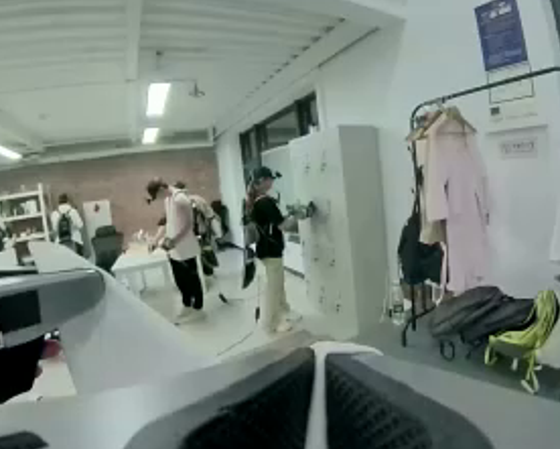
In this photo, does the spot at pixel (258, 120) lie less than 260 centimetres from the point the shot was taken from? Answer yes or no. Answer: no
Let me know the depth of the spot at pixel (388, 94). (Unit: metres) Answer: 2.415 metres
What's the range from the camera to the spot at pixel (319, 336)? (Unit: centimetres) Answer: 283.9 centimetres
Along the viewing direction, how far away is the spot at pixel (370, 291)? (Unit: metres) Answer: 2.750 metres
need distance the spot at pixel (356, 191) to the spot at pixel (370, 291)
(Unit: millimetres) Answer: 943 millimetres
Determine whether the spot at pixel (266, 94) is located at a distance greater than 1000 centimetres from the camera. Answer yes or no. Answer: no
